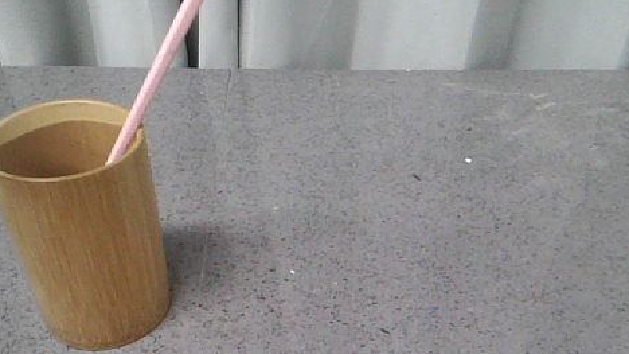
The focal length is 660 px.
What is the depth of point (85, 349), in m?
0.41
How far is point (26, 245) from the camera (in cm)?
35.2
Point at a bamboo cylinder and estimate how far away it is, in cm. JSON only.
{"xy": [81, 217], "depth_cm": 33.5}
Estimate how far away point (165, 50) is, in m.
0.33
